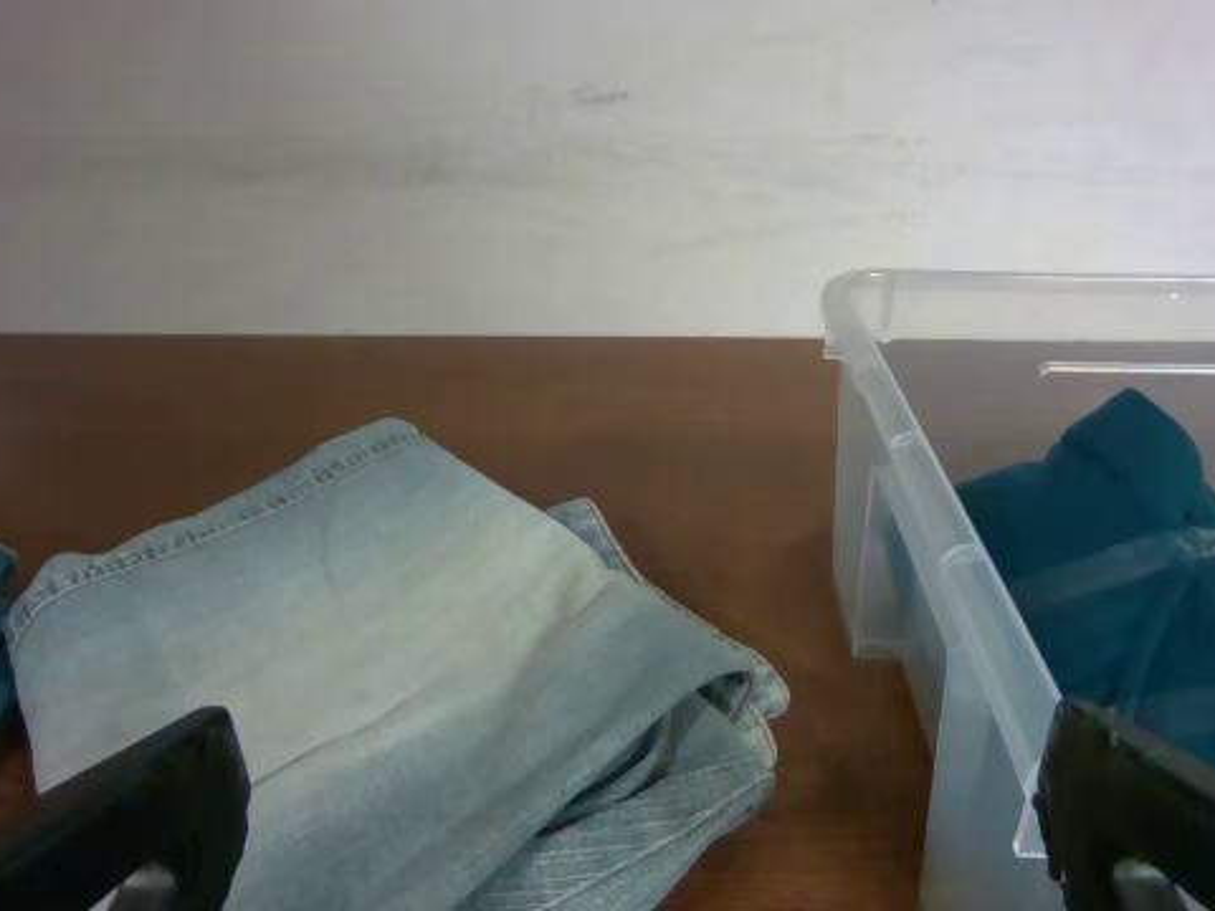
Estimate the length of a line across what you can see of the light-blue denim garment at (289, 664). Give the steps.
Physical size ≈ 25.7 cm
Edge pixels: (13, 664), (765, 664)
Apparent size = 765 - 13 = 752 px
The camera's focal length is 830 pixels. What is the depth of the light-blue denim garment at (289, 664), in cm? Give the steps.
Depth = focal length * physical size / apparent size = 830 * 25.7 / 752 = 28.4 cm
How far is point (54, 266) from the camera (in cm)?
59.1
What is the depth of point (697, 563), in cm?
38.9
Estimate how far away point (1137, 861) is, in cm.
8.0
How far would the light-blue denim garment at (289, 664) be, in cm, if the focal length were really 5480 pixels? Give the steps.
Depth = focal length * physical size / apparent size = 5480 * 25.7 / 752 = 187.3 cm
